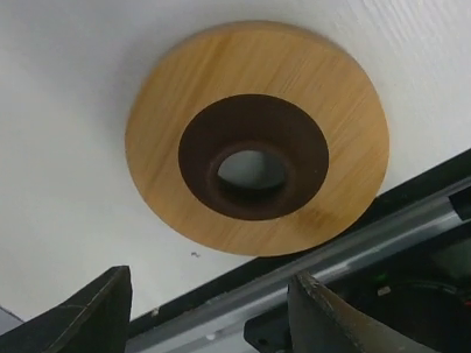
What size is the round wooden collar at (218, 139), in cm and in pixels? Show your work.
Physical size ≈ 11.7 cm
Opposite edges: (126, 139), (387, 139)
Size in the image = 387 - 126 = 261 px
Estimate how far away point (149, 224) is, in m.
0.259
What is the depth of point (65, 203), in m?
0.258
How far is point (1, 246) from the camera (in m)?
0.290
